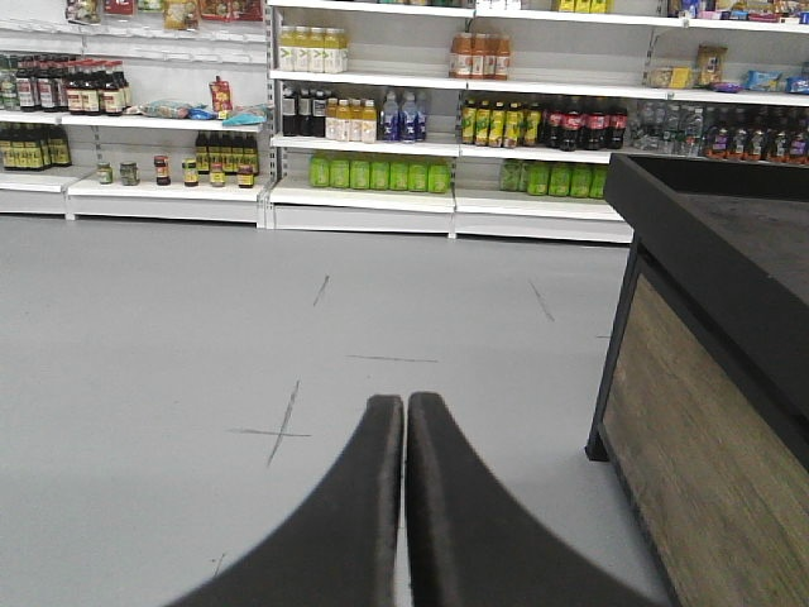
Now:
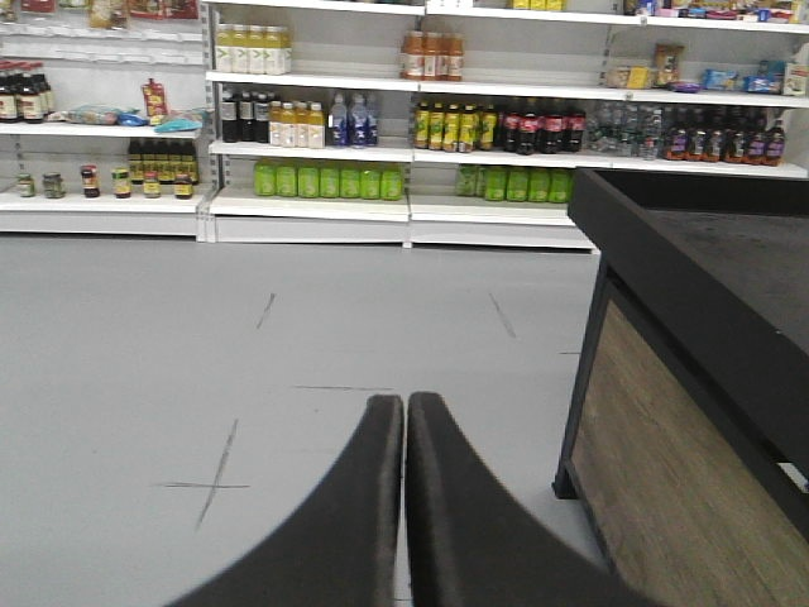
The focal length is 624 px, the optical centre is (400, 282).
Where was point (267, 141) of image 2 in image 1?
[323, 135]
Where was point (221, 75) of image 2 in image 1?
[283, 73]
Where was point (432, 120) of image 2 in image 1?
[479, 117]
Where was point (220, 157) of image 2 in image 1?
[279, 150]
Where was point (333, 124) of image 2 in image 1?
[384, 120]
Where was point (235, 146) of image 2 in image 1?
[293, 139]
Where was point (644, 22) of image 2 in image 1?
[686, 24]
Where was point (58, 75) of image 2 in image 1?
[135, 72]
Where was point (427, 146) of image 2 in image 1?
[473, 141]
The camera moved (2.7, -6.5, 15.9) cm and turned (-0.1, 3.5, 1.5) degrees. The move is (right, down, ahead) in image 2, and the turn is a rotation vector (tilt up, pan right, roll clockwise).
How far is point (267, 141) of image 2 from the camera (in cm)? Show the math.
Same point in image 1: (323, 135)
Lens distortion: small
Without the rotation = (323, 135) rotated by (0.1, -3.5, -1.5) degrees = (280, 135)
Parallax in x = 280 - 267 = 13 px
Pixels from centre = 280 - 400 = -120 px
Depth = (focal length * move right - pixels from centre * move ahead) / parallax = (624 * 2.7 - (-120) * 15.9) / 13 = (1684.8 - (-1908)) / 13 = 3592.8 / 13 = 276.4 cm
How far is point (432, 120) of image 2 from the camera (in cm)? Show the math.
Same point in image 1: (479, 117)
Lens distortion: small
Without the rotation = (479, 117) rotated by (0.1, -3.5, -1.5) degrees = (436, 115)
Parallax in y = 115 - 120 = -5 px, too small to triangulate
Estimated depth ~ 275.9 cm
